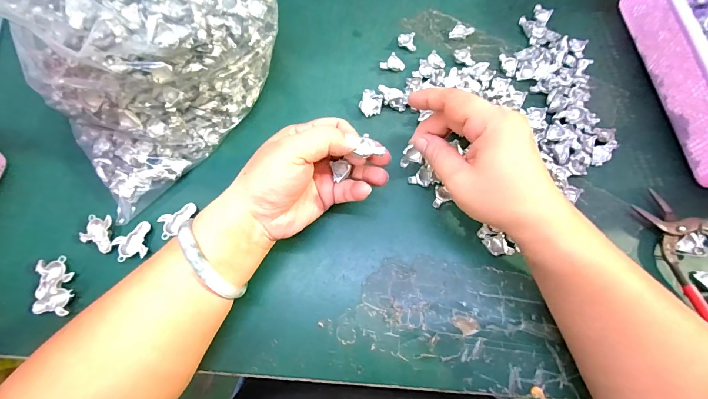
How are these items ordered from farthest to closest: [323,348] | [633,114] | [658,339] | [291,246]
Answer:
[633,114]
[291,246]
[323,348]
[658,339]

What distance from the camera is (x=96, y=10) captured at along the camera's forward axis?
207 millimetres

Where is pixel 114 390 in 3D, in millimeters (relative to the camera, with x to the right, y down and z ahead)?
(-145, 116, 201)

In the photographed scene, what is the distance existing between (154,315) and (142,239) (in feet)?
0.326

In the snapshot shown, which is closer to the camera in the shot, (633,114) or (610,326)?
(610,326)

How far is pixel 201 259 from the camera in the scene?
218 millimetres

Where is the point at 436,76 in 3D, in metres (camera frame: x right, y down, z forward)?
(0.081, -0.120, 0.325)

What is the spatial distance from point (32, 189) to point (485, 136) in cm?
39.2

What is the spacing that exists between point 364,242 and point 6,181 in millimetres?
340

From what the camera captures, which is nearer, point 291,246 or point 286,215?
point 286,215

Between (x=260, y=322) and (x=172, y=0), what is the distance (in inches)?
9.52

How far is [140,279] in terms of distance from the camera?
8.77 inches

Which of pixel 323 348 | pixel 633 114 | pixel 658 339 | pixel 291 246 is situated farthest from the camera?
pixel 633 114

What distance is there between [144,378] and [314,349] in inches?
4.51

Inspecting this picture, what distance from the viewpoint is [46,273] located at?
10.88 inches

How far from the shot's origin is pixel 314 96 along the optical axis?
1.099 feet

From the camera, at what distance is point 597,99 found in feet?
1.058

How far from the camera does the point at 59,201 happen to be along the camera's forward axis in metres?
0.300

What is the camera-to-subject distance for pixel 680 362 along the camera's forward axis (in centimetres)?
18.9

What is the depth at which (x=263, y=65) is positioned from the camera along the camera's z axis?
1.022ft

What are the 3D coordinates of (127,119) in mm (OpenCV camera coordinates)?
(-183, -65, 268)

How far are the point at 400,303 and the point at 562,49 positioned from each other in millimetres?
287

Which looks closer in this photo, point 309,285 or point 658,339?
point 658,339
